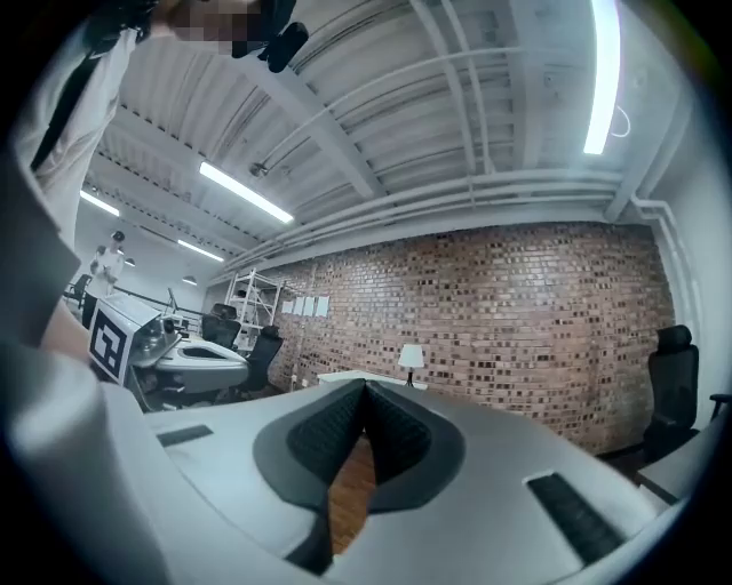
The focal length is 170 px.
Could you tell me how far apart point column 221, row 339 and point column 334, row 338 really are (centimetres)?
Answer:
145.1 cm
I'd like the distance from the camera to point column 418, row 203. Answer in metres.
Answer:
1.600 m
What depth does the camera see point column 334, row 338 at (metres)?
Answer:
2.067 m
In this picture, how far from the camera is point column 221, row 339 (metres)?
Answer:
1.736 m
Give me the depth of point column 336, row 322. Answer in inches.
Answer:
83.5 in
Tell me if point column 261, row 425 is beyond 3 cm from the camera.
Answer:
yes
